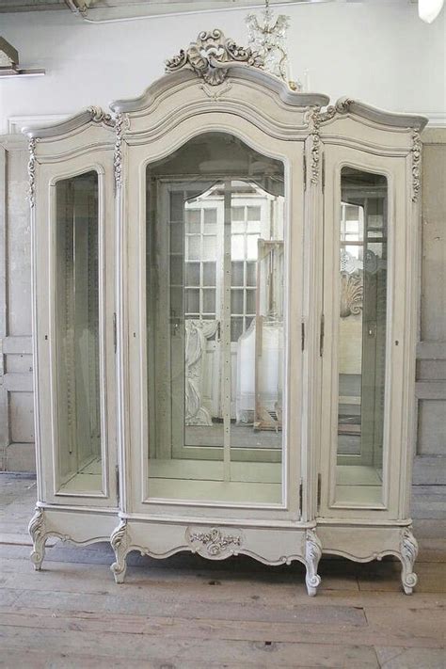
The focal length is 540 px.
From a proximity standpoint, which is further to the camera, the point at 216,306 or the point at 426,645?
the point at 216,306

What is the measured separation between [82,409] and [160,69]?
1.98 meters

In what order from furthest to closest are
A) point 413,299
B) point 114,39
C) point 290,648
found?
1. point 114,39
2. point 413,299
3. point 290,648

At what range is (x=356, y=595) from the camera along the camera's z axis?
2.02m

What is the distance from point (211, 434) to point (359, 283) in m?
0.89

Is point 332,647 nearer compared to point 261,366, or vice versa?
point 332,647

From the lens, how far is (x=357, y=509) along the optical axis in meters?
2.05

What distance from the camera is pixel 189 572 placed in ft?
7.17

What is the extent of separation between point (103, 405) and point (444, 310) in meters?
1.95

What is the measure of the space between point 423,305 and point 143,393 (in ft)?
5.66

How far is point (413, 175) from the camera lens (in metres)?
1.99

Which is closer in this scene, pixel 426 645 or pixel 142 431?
pixel 426 645

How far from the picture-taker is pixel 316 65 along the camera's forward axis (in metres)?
2.94

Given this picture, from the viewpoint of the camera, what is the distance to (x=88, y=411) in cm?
223

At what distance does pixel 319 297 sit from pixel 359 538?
927mm

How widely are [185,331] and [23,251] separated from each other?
1480 millimetres

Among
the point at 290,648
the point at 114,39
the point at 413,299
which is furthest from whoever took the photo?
the point at 114,39

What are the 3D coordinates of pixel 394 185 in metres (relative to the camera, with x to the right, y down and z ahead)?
(0.64, -0.55, 1.99)

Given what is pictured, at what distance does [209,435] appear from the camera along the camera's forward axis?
7.63 feet

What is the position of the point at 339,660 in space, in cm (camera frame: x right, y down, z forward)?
(36, 101, 166)

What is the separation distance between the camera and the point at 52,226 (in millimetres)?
2123

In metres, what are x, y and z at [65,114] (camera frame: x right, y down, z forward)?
(-0.91, -1.27, 3.12)

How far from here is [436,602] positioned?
198 cm
